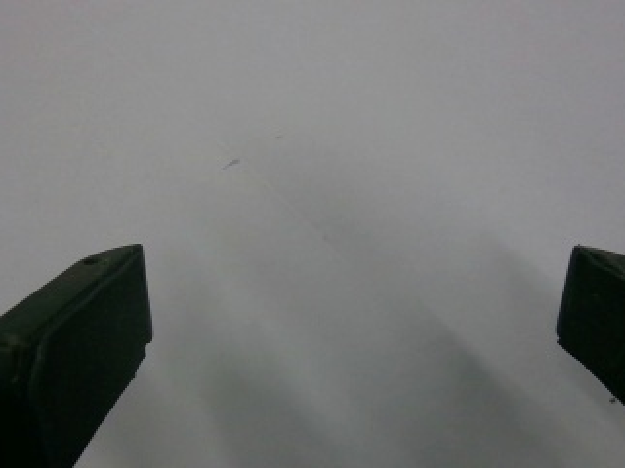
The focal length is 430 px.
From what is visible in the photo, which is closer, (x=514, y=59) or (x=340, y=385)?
(x=340, y=385)

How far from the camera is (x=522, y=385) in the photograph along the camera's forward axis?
11.1 cm

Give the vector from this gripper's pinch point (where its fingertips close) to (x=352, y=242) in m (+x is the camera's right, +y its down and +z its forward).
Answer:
(0.002, -0.004, 0.018)

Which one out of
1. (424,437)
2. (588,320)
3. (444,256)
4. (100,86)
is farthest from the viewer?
(100,86)

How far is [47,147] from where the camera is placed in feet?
0.482

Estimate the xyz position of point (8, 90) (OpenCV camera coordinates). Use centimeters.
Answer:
(-11.4, -5.4, 15.9)

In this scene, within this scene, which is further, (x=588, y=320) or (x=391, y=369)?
(x=391, y=369)

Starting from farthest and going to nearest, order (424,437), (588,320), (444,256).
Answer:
(444,256)
(424,437)
(588,320)

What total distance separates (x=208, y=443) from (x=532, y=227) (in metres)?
0.113

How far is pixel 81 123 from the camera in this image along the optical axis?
152mm

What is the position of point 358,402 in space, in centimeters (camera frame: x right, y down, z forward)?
(1.2, 4.4, 10.9)

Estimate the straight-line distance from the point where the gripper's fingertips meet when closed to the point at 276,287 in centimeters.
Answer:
2.5

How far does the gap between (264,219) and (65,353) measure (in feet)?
0.257

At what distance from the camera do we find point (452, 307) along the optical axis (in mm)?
121

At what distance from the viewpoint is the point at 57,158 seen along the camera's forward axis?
14.4cm

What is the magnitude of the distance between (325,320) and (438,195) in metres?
0.056

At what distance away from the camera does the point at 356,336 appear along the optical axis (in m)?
0.117

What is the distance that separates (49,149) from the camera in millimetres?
146

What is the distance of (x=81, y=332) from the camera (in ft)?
0.213

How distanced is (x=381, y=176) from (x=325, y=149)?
2.2cm

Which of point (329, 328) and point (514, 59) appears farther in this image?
point (514, 59)

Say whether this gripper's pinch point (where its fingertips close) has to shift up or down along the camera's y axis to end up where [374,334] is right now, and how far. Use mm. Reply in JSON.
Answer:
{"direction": "down", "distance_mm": 21}

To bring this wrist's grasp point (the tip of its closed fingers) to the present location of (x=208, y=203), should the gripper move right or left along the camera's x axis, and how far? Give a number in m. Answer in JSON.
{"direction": "left", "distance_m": 0.044}

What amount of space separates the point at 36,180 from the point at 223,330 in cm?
8.3

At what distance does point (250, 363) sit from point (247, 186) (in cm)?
5.7

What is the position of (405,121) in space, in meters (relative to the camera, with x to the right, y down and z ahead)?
(0.033, -0.040, 0.152)

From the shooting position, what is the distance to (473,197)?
0.449 ft
